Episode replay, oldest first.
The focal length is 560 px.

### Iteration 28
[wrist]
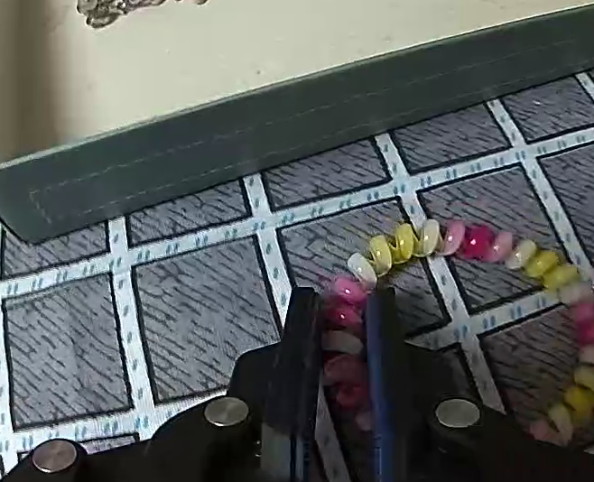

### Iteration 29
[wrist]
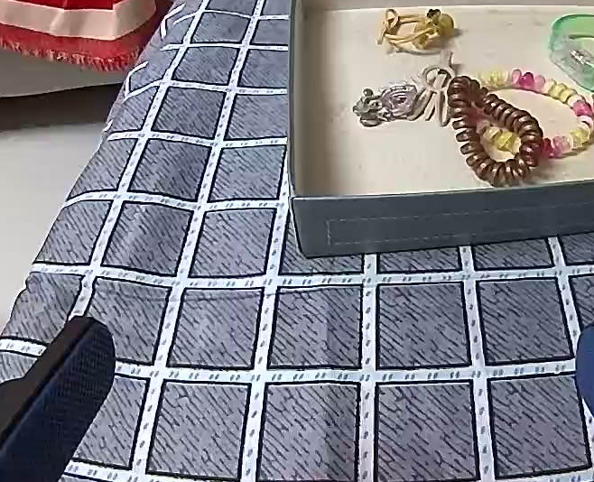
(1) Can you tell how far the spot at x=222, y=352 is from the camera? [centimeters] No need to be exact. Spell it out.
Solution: twenty-one centimetres
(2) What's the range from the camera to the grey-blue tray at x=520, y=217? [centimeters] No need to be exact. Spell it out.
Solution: twenty-one centimetres
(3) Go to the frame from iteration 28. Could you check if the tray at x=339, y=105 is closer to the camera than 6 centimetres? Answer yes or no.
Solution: no
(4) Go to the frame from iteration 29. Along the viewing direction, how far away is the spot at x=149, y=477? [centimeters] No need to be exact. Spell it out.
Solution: eighteen centimetres
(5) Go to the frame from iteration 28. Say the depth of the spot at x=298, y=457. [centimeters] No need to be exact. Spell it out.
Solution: eight centimetres
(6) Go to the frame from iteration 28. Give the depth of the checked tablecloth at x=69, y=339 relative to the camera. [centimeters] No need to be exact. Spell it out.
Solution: thirteen centimetres
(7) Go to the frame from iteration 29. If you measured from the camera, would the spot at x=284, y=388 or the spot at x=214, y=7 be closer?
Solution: the spot at x=284, y=388
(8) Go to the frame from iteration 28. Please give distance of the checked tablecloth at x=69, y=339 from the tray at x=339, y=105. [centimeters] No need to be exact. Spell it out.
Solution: nine centimetres
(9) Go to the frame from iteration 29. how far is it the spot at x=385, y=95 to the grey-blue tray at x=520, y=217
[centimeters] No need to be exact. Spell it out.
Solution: ten centimetres
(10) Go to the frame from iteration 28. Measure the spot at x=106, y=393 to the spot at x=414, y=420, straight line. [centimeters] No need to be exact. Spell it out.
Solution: eight centimetres
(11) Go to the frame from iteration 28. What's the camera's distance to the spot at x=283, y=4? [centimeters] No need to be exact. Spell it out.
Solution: eighteen centimetres
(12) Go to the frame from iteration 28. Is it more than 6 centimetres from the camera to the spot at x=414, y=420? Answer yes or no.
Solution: yes
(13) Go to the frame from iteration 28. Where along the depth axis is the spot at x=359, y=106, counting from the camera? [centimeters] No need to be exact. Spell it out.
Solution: fourteen centimetres
